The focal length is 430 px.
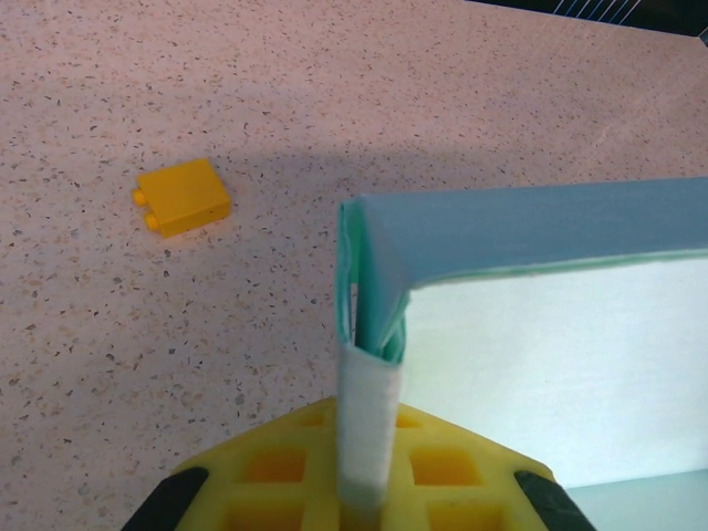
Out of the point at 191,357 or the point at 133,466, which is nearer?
the point at 133,466

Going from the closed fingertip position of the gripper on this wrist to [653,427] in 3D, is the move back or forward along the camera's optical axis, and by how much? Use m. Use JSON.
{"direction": "forward", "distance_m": 0.029}

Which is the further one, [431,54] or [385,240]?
[431,54]

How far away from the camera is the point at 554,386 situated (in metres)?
0.107

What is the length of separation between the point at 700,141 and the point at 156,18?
0.521m

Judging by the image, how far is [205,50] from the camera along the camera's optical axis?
0.977 ft

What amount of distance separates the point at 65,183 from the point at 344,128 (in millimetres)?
172

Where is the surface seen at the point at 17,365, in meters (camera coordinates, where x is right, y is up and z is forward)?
(-0.143, -0.043, 0.181)

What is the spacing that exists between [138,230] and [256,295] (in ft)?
0.229

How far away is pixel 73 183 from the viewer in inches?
8.86

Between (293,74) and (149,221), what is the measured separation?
0.533ft

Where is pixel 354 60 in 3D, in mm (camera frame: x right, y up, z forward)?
(0, 162, 339)

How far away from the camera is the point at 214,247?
231 mm

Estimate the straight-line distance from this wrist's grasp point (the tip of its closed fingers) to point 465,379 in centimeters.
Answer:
2.6

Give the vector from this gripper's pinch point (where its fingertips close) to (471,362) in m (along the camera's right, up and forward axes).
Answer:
(0.025, 0.012, 0.004)

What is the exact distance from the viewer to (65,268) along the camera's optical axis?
20.4cm

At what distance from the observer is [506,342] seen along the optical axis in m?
0.096

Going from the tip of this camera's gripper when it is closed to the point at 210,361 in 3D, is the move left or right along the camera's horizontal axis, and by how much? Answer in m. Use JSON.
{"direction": "left", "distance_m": 0.069}

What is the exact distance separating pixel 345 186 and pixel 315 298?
3.23 inches

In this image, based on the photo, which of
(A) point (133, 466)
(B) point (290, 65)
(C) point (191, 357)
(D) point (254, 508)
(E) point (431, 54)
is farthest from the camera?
(E) point (431, 54)

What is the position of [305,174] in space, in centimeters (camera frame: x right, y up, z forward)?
(-3.0, 5.7, 27.2)

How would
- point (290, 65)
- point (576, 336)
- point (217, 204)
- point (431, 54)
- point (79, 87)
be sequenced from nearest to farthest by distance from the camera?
point (576, 336) < point (217, 204) < point (79, 87) < point (290, 65) < point (431, 54)

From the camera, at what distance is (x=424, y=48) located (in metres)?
0.375

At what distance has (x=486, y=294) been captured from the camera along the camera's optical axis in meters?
0.089

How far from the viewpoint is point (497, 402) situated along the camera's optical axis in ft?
0.347

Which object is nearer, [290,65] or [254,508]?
[254,508]

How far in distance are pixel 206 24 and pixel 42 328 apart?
237 millimetres
